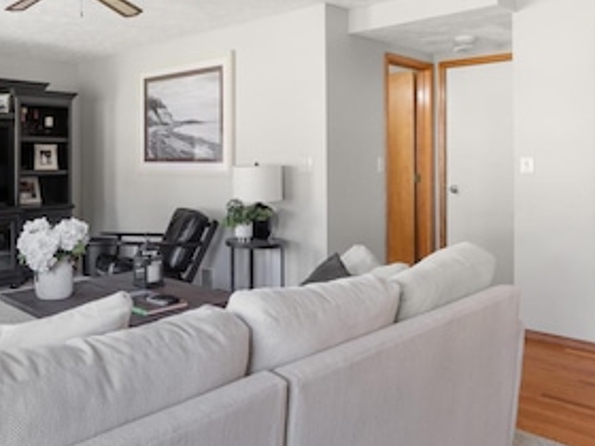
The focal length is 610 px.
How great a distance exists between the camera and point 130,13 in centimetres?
336

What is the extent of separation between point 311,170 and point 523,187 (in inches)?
55.3

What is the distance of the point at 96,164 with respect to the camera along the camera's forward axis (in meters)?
6.44

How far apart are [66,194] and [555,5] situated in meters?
4.57

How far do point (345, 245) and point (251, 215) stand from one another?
77 centimetres

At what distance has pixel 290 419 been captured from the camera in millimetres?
1453

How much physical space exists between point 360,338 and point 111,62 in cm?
524

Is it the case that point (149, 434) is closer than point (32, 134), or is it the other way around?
point (149, 434)

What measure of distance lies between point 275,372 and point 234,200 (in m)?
3.27

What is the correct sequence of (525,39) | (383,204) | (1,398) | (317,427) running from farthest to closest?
(383,204)
(525,39)
(317,427)
(1,398)

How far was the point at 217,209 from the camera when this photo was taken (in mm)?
5341

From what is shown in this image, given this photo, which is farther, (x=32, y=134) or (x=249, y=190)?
(x=32, y=134)

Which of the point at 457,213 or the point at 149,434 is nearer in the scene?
the point at 149,434

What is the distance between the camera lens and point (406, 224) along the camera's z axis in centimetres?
586

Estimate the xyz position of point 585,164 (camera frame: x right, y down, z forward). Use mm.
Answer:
(1713, -393, 4220)

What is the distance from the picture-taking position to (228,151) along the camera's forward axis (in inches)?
204

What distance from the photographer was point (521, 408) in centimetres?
336

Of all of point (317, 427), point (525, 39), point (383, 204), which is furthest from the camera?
point (383, 204)

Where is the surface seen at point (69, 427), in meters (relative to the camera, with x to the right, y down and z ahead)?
(-0.41, 0.36, 1.05)

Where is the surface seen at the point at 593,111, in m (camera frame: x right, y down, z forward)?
(1.75, -0.71, 4.16)

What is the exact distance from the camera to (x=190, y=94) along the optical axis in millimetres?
5380

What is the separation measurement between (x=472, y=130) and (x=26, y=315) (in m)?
4.23

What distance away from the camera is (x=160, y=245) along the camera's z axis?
488cm
